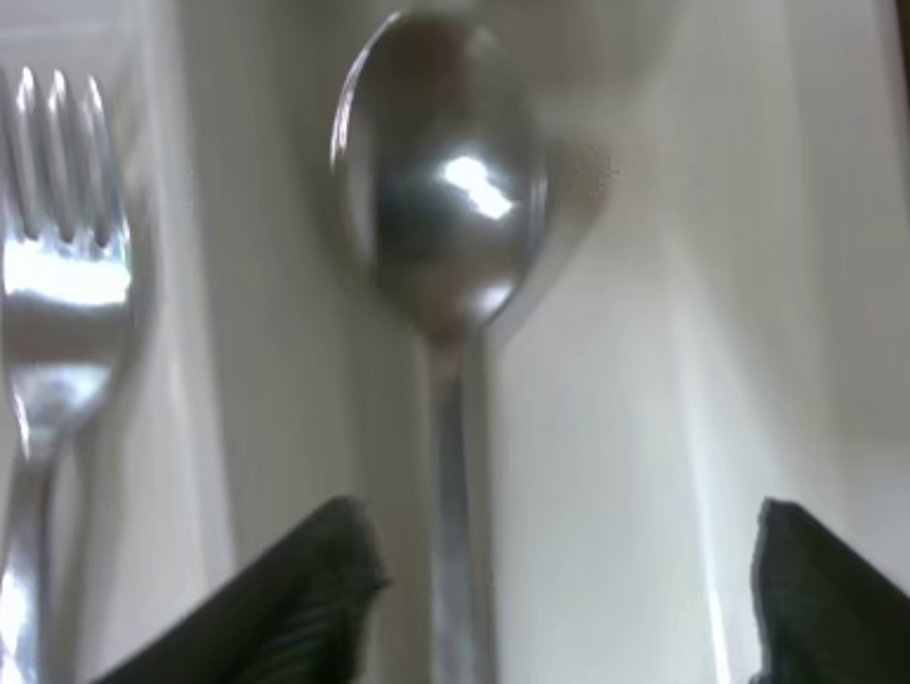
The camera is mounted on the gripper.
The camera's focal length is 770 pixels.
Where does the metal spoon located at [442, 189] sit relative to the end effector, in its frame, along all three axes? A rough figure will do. Estimate: 2 centimeters left, 2 centimeters up and 8 centimeters forward.
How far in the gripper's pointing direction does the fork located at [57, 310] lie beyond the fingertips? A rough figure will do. Around 7 centimeters to go.
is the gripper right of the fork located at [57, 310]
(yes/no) Yes.
